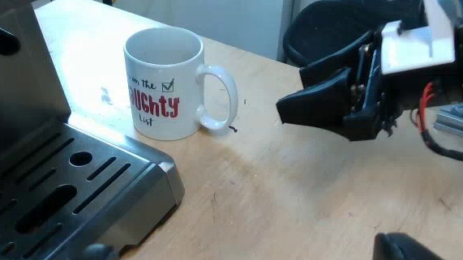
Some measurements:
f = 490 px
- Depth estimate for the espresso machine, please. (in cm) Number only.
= 39.8
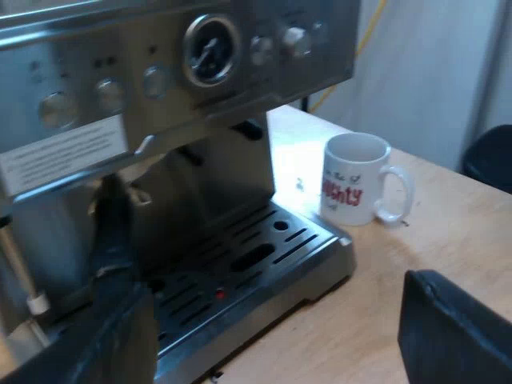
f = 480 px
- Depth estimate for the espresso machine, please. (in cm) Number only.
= 29.2
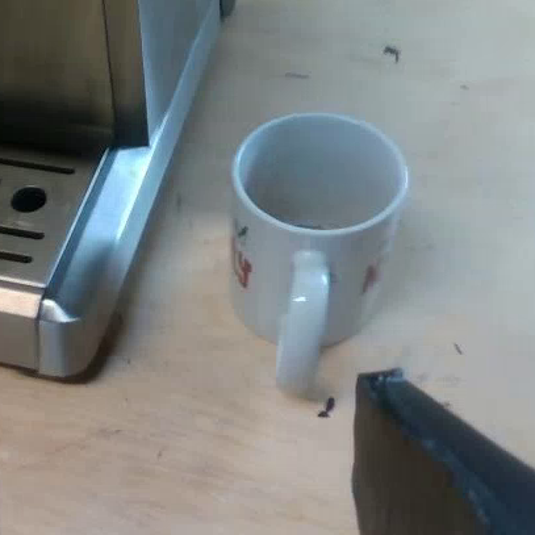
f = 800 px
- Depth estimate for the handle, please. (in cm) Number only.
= 35.4
